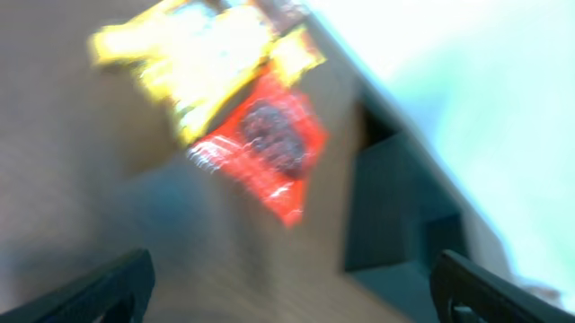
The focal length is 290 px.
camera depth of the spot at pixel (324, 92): 433 mm
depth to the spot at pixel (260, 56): 317 mm
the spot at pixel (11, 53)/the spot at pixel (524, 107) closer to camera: The spot at pixel (11, 53)
